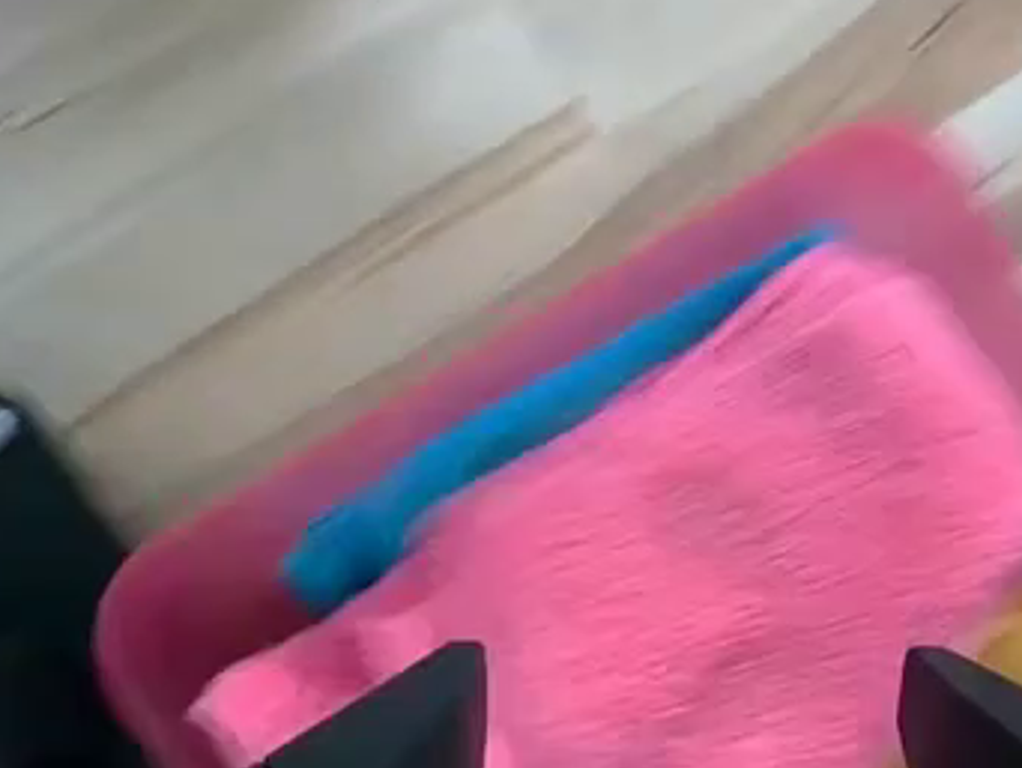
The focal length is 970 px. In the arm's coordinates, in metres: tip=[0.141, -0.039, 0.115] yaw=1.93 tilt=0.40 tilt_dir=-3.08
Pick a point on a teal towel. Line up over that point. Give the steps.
Teal towel: pixel (530, 428)
Going straight down, the gripper lands at: (636, 644)
Offset right in the picture ≈ -0.019 m
Offset up in the picture ≈ 0.042 m
Picture right, in the arm's axes = (cos(yaw), sin(yaw)) = (cos(1.93), sin(1.93)) = (-0.352, 0.936)
Picture up, in the arm's axes = (-sin(yaw), cos(yaw)) = (-0.936, -0.352)
Move = offset right × picture right + offset up × picture up = -0.019 × (-0.352, 0.936) + 0.042 × (-0.936, -0.352) = (-0.033, -0.033) m
New position = tip + move = (0.141, -0.039) + (-0.033, -0.033) = (0.108, -0.072) m
Distance to move = √((-0.033)² + (-0.033)²) = 0.047 m
Lined up before moving (within 0.02 m)? 0.047 ≥ 0.02, so no
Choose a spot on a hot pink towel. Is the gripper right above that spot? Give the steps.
Hot pink towel: pixel (769, 578)
Going straight down, the gripper lands at: (636, 644)
Offset right in the picture ≈ 0.025 m
Offset up in the picture ≈ 0.012 m
Picture right, in the arm's axes = (cos(yaw), sin(yaw)) = (cos(1.93), sin(1.93)) = (-0.352, 0.936)
Picture up, in the arm's axes = (-sin(yaw), cos(yaw)) = (-0.936, -0.352)
Move = offset right × picture right + offset up × picture up = 0.025 × (-0.352, 0.936) + 0.012 × (-0.936, -0.352) = (-0.020, 0.019) m
New position = tip + move = (0.141, -0.039) + (-0.020, 0.019) = (0.121, -0.020) m
Distance to move = √((-0.020)² + 0.019²) = 0.028 m
Lined up (within 0.02 m)? 0.028 ≥ 0.02, so no
